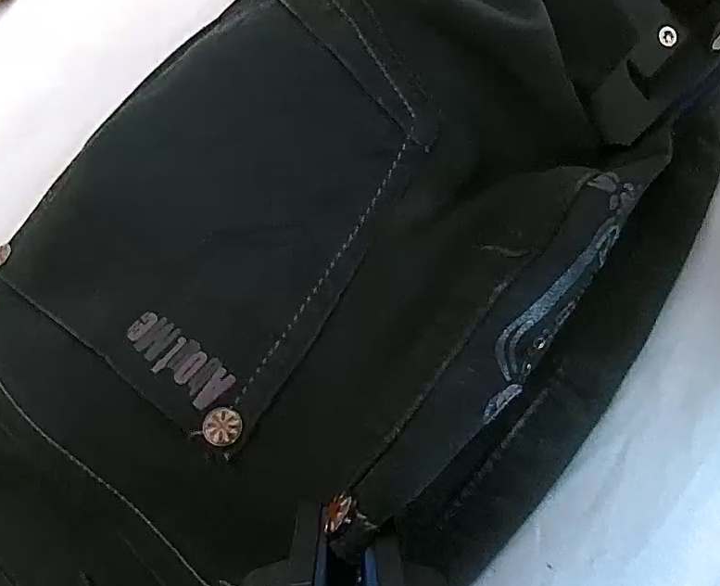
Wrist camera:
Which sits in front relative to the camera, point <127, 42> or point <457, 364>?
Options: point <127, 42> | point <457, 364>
point <457, 364>
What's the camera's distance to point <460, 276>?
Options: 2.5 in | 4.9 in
4.9 in
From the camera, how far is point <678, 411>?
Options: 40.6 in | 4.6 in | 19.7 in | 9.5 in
4.6 in
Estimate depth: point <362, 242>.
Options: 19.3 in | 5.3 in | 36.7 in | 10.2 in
5.3 in
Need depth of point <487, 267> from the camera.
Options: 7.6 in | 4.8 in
4.8 in
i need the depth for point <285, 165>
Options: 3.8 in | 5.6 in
5.6 in
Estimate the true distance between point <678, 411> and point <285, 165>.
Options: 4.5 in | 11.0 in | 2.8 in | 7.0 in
4.5 in
